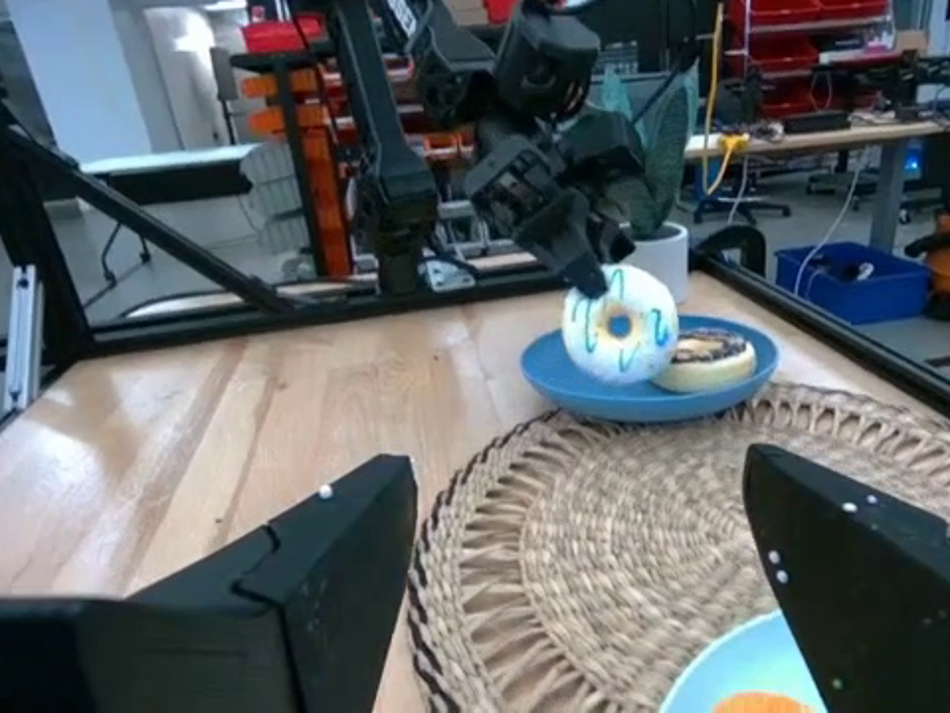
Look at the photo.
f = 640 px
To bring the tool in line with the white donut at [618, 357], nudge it right.
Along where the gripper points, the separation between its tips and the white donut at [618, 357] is 321 millimeters.
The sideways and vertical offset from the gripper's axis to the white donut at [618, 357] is 55 millimeters to the right and 98 millimeters down.
